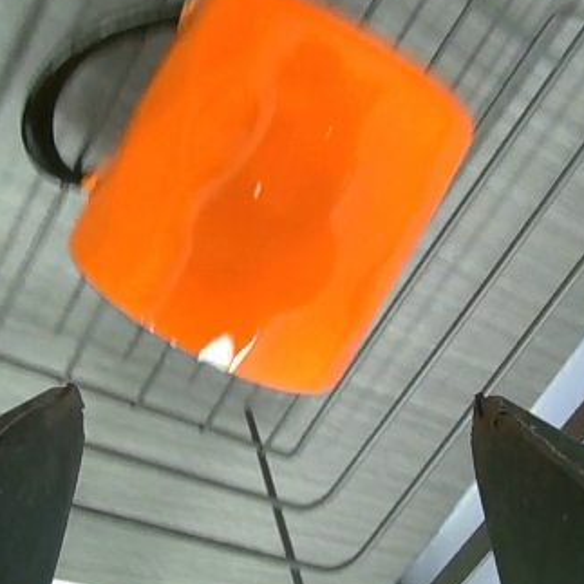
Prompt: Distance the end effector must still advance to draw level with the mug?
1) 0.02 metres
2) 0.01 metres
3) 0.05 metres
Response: 3

